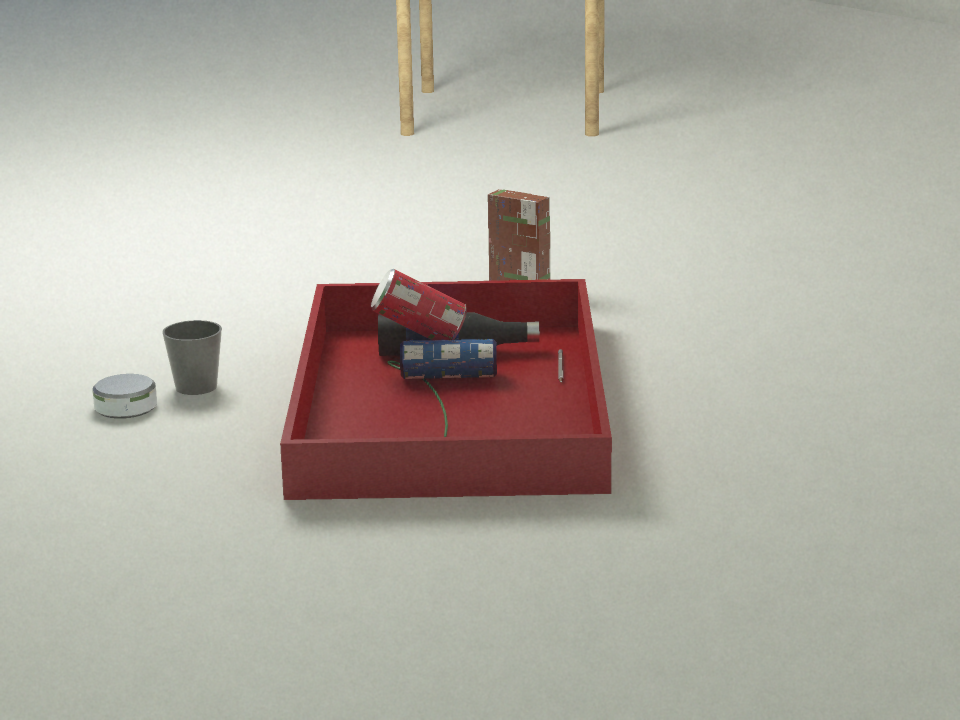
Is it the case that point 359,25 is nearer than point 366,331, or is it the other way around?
point 366,331

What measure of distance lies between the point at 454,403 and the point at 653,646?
27.77 inches

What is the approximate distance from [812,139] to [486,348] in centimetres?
146.1

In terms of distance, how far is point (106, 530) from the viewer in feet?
7.661

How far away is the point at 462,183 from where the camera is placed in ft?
12.171

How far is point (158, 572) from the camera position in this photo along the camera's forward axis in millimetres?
2230

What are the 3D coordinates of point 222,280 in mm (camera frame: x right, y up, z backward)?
(-418, 129, -3199)

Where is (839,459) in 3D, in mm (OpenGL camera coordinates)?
(453, -125, -2487)

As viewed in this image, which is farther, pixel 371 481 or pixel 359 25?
pixel 359 25

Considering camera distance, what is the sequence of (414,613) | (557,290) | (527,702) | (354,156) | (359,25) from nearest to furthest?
(527,702) < (414,613) < (557,290) < (354,156) < (359,25)

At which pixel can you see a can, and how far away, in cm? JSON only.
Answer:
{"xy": [448, 359], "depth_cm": 272.7}

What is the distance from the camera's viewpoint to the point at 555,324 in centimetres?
295.1

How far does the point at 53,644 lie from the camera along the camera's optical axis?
81.85 inches

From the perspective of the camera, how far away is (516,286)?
2929 millimetres

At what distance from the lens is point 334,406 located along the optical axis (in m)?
2.676

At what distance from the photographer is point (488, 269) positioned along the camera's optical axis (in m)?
3.226

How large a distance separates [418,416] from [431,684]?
69.9 centimetres

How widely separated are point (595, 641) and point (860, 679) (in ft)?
0.903
